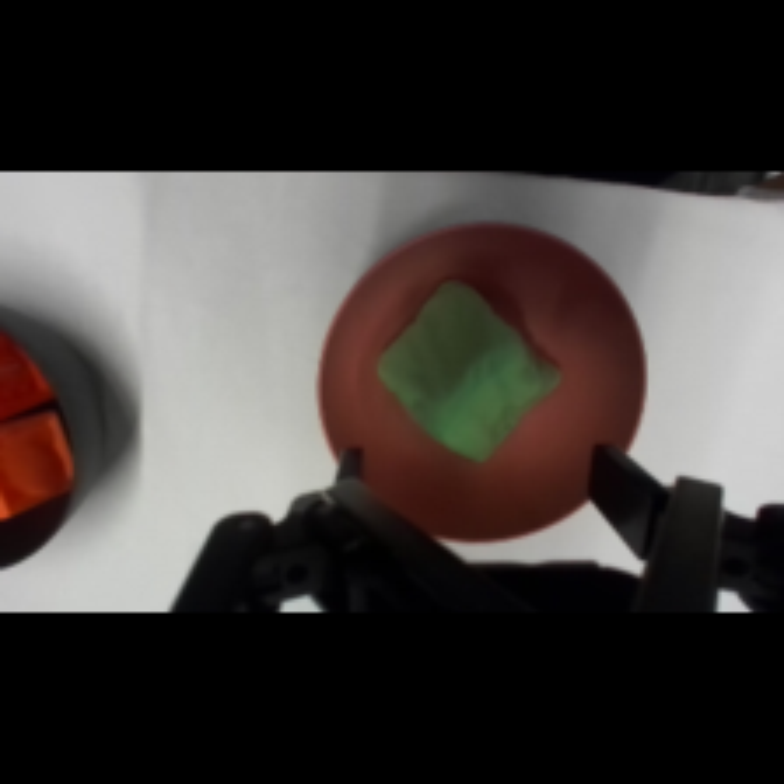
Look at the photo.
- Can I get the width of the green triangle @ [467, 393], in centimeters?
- 9.1 cm
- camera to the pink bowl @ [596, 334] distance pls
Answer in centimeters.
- 24.3 cm
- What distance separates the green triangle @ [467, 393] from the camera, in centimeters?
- 24.0 cm
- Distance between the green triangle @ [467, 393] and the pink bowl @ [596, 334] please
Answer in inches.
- 3.2 in
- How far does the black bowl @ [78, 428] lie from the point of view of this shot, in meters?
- 0.246 m
